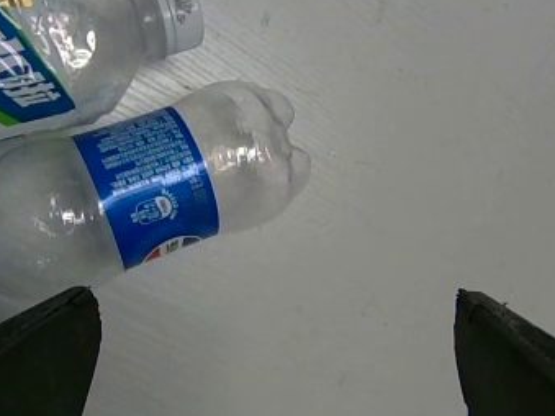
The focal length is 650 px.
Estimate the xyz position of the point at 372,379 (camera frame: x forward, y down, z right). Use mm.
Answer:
(352, 95, 53)

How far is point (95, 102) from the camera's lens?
23.5cm

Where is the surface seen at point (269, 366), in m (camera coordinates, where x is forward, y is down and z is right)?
(0.328, 0.081, -0.004)

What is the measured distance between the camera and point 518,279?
1.272ft

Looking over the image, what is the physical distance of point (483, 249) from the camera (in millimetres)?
375

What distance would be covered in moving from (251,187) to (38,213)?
0.263 ft

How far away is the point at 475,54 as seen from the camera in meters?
0.36

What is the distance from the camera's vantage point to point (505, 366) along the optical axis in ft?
0.37

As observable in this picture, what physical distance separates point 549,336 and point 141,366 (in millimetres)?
230

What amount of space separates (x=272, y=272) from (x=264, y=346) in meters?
0.04

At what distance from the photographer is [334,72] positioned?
32.9cm

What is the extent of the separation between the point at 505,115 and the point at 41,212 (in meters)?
0.26

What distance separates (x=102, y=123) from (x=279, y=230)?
0.10 meters

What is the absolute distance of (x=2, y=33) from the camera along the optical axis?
211mm

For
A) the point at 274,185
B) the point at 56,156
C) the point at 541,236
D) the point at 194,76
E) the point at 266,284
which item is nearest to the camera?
the point at 56,156

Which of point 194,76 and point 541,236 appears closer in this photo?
point 194,76

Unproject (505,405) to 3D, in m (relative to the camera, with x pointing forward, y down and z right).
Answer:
(0.112, 0.035, 0.041)

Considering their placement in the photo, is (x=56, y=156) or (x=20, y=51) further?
(x=56, y=156)

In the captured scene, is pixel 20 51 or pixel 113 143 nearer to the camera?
pixel 20 51

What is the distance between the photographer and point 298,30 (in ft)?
1.05

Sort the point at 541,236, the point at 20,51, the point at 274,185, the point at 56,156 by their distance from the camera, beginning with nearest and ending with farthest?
the point at 20,51 < the point at 56,156 < the point at 274,185 < the point at 541,236

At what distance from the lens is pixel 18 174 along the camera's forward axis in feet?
0.78

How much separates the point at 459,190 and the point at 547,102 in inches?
3.28
